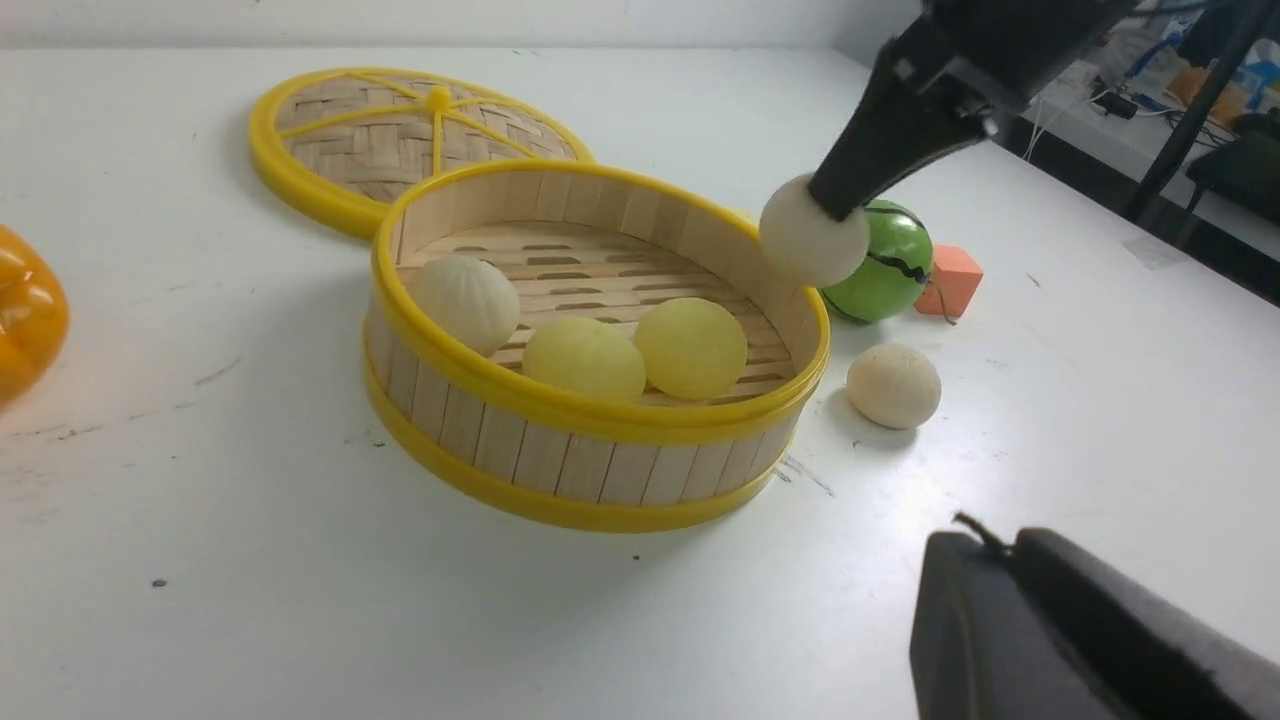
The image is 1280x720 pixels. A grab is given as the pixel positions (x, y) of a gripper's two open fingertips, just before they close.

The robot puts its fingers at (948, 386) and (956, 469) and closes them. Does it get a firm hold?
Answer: No

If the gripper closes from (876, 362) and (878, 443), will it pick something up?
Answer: Yes

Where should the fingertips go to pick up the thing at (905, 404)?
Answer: [[837, 359], [936, 445]]

